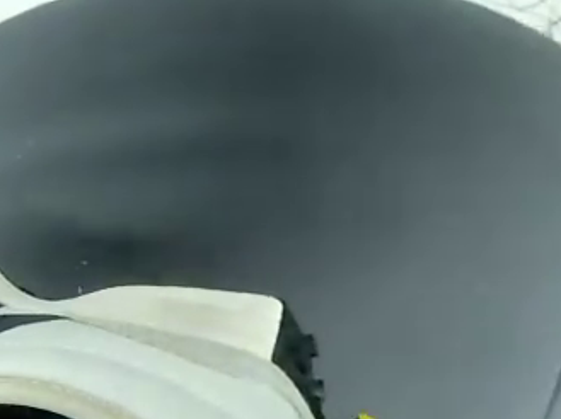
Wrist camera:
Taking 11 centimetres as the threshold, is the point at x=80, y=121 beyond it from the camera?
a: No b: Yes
b
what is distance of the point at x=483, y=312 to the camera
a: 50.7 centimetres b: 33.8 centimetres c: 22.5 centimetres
c
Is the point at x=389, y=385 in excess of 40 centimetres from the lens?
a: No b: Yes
a
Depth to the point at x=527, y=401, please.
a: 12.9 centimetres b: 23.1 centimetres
b
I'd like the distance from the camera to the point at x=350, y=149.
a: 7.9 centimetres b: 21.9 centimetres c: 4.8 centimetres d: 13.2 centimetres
b
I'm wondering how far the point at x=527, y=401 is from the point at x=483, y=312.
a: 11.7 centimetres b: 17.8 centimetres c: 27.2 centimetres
a
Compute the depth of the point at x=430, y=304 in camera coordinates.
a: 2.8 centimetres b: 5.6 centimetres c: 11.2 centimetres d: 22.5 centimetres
d
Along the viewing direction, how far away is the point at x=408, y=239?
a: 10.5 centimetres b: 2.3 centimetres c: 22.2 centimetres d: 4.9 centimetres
c
